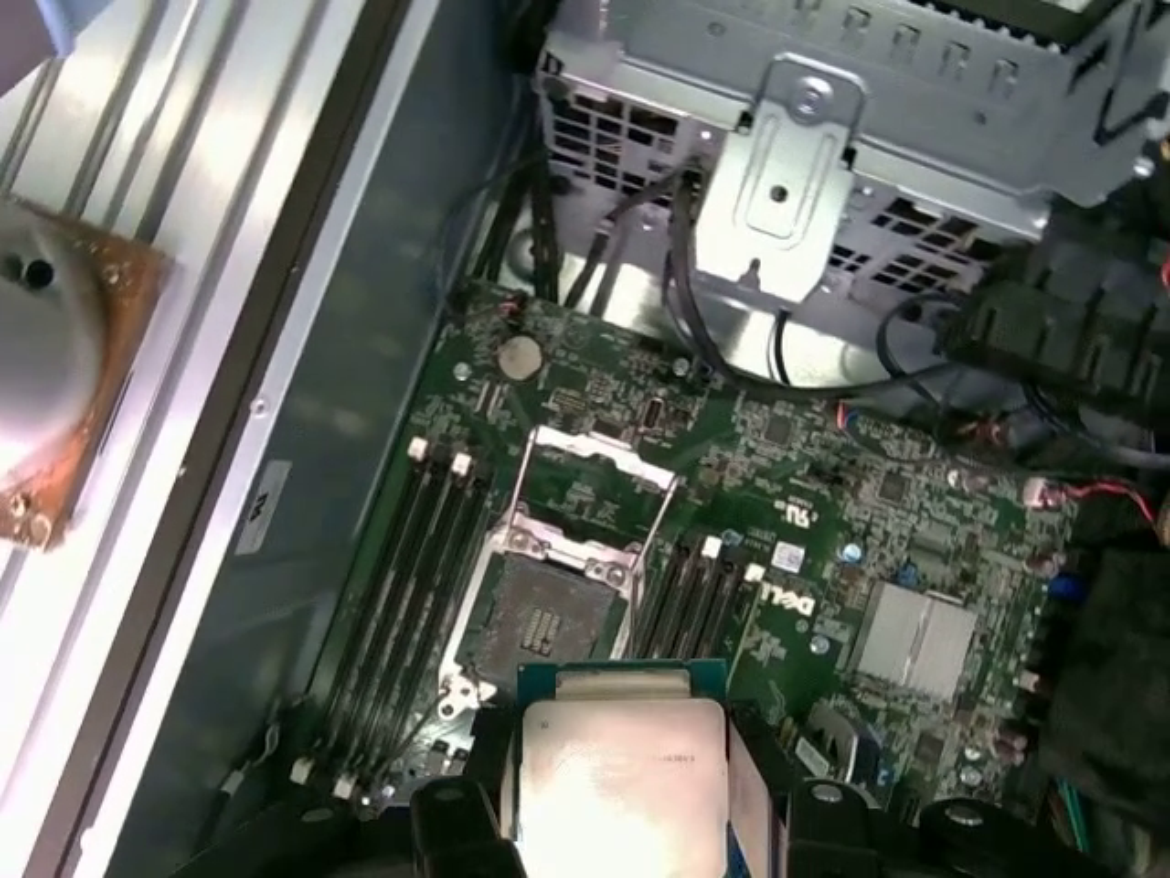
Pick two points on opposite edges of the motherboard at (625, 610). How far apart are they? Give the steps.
Real size ≈ 30.6 cm
Opposite edges: (369, 523), (1018, 743)
Size in pixels = √((1018 − 369)² + (743 − 523)²) = 685 px
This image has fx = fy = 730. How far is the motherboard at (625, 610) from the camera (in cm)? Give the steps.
Distance = focal length × real size / size in pixels = 730 × 30.6 / 685 = 32.6 cm
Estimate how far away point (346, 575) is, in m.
0.330
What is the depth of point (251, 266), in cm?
36.1
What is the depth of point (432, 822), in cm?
9.7
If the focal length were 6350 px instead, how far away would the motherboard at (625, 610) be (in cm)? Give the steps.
Distance = focal length × real size / size in pixels = 6350 × 30.6 / 685 = 283.7 cm
